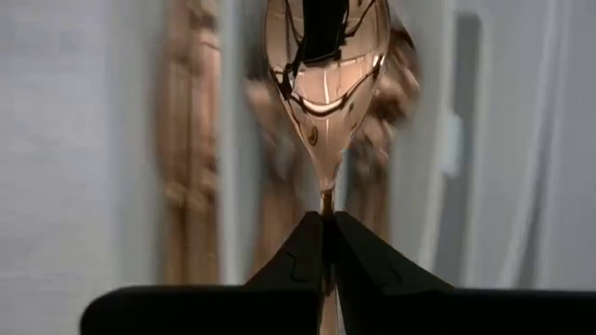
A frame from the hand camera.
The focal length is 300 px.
Between the spot at pixel <468, 210> and the copper spoon seen at <325, 64>, the more distant from the lens is the spot at pixel <468, 210>.
Out of the spot at pixel <451, 194> and the spot at pixel <297, 240>, closest to the camera is the spot at pixel <297, 240>.
The distance between the lens and the spot at pixel <34, 166> is 0.192 m.
Relative to the camera, the spot at pixel <299, 67> sits at a depth of 0.106 m.
In this image, the depth of the spot at pixel <89, 290> is roughly 0.202 m.
The camera's distance to the spot at pixel <478, 80> comes out to 0.208 m.
